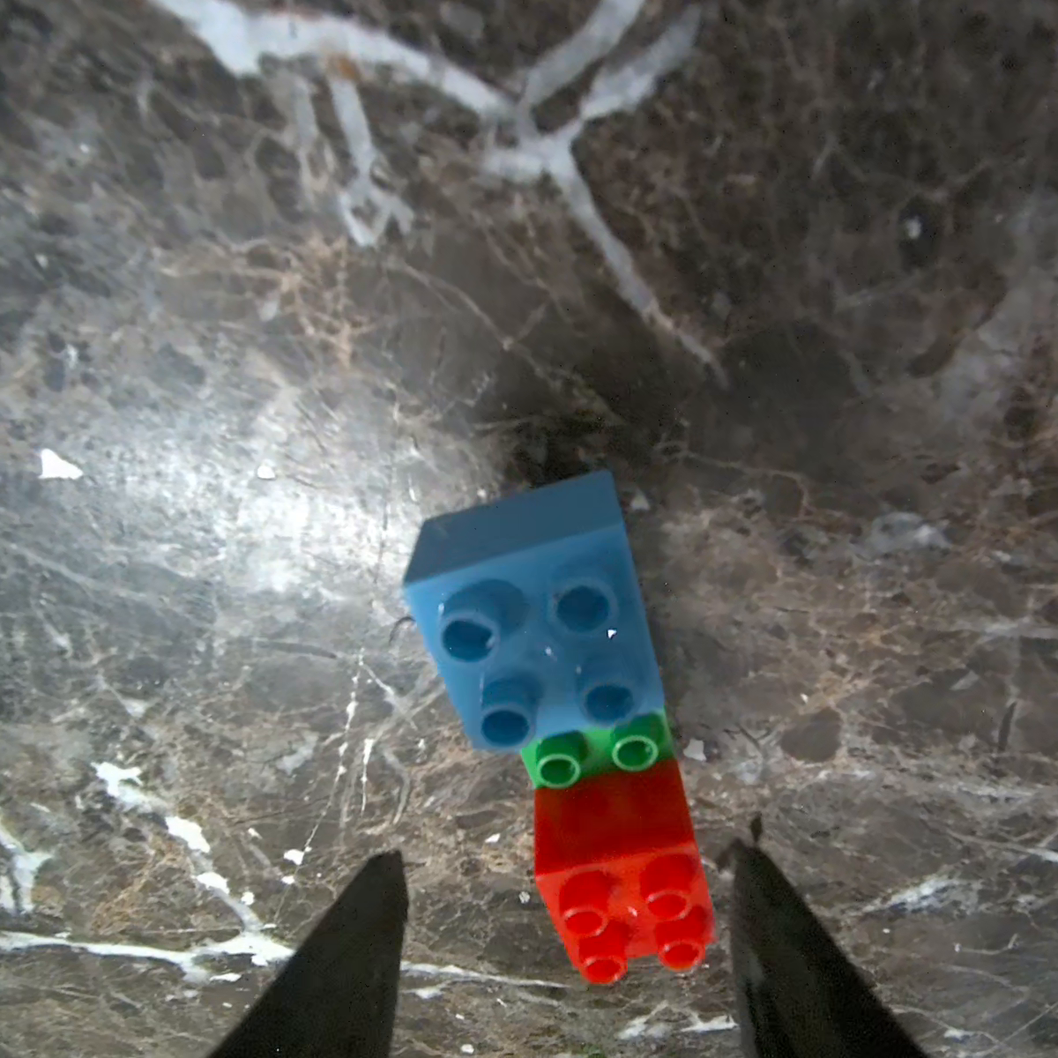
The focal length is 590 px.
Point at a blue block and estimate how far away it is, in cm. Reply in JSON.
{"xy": [570, 696], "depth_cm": 9.0}
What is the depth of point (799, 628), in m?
0.136
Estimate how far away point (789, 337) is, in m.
0.106
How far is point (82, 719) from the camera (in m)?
0.142
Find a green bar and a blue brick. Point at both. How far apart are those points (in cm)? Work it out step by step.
Green bar: at (598, 750), depth ≈ 12.1 cm
Blue brick: at (534, 616), depth ≈ 8.4 cm
Difference in the image plane ≈ 3.2 cm
Depth difference = 12.1 − 8.4 = 3.7 cm
Total distance = √(difference in the image plane² + depth difference²) = √(3.2² + 3.7²) = 4.9 cm
